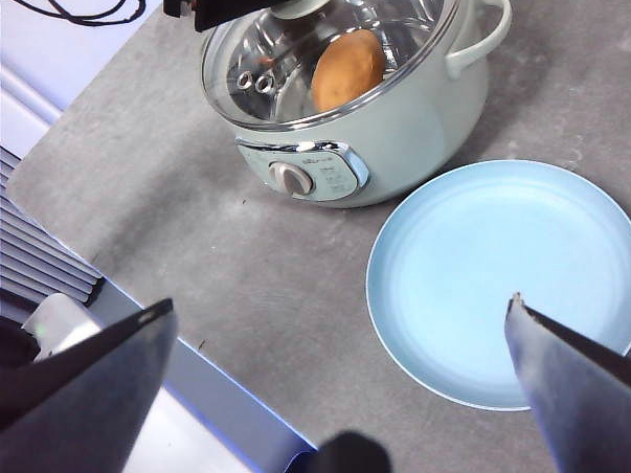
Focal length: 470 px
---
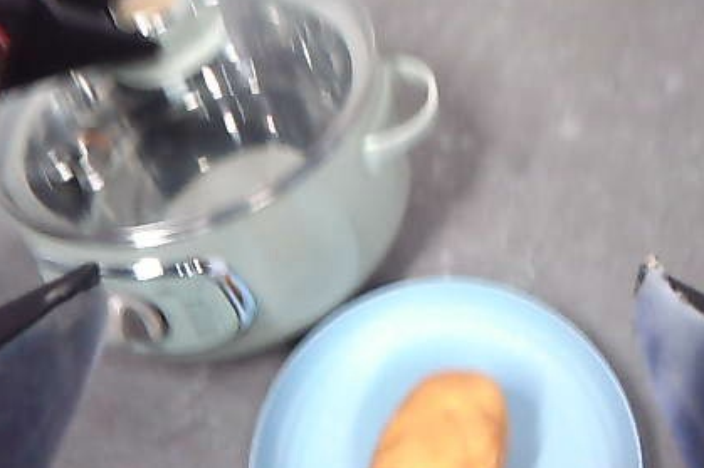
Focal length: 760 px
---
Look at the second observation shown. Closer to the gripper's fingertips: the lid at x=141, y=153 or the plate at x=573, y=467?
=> The plate.
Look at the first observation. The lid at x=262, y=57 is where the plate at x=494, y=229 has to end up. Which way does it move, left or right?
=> Left.
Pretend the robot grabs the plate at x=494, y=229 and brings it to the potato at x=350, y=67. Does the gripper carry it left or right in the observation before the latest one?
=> Left.
